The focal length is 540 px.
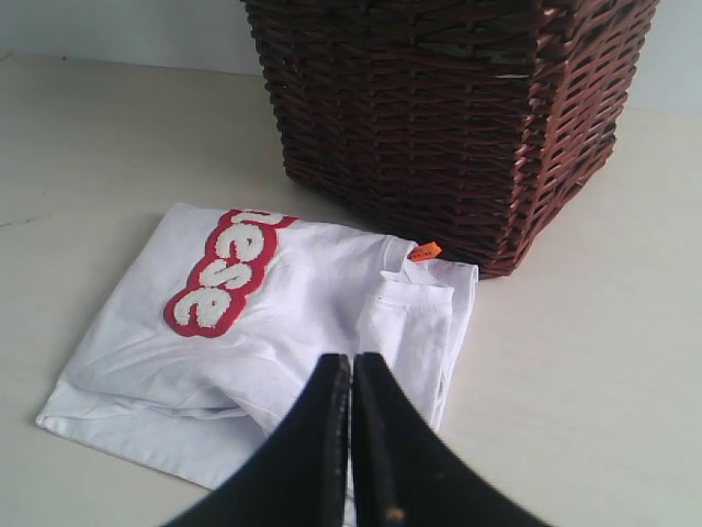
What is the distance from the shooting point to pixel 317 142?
49.9 centimetres

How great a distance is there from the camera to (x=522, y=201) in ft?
1.347

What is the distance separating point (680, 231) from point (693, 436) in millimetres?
198

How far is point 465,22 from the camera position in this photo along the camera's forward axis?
318 millimetres

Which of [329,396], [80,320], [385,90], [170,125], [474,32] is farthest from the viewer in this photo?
[170,125]

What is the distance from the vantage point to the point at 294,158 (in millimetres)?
548

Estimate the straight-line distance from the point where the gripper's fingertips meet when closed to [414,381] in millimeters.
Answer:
278

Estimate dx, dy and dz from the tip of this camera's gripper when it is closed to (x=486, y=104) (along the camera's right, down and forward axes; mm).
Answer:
(88, -124, 234)

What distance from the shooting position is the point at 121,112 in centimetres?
73.8

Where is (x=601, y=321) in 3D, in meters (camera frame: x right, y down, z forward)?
(0.200, 0.062, 0.431)

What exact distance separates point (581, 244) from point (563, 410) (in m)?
0.166

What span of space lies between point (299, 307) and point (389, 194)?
12.9 cm

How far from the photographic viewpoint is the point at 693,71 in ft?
1.876

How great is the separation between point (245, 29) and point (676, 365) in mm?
615

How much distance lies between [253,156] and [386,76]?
28.5 cm

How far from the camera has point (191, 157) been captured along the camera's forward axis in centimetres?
64.6

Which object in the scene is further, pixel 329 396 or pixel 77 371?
pixel 77 371

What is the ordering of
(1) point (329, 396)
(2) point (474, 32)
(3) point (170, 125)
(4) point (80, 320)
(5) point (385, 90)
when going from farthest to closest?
(3) point (170, 125), (4) point (80, 320), (5) point (385, 90), (2) point (474, 32), (1) point (329, 396)

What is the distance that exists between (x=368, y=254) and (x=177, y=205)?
208 mm

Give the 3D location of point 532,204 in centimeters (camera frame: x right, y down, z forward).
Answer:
(13.9, -2.9, 41.2)

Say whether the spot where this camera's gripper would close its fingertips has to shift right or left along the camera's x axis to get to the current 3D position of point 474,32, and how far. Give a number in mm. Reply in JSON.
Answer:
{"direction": "right", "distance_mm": 72}

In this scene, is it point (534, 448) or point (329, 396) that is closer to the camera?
point (329, 396)

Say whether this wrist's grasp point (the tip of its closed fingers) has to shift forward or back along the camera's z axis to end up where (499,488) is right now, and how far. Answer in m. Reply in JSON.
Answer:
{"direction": "forward", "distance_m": 0.234}

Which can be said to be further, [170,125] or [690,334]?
[170,125]

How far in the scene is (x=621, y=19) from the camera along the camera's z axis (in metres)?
0.354

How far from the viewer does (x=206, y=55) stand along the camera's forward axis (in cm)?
77.2

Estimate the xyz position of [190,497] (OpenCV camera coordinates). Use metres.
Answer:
(-0.108, 0.172, 0.370)
